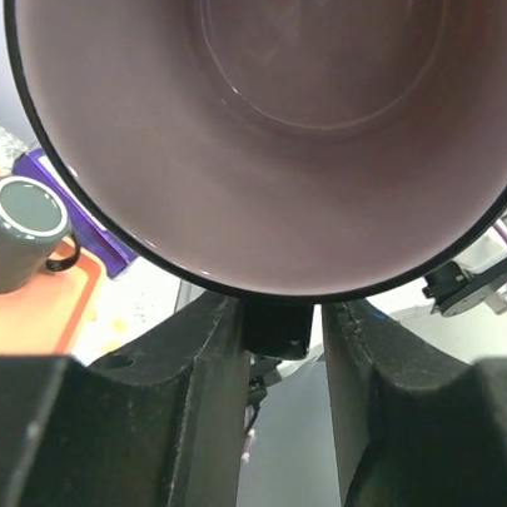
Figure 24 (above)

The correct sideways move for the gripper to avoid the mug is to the right.
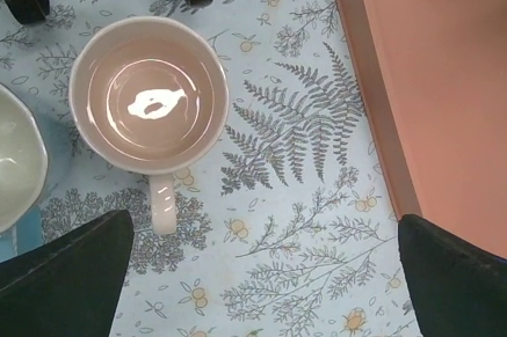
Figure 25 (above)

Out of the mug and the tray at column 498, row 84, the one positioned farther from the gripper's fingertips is the tray.
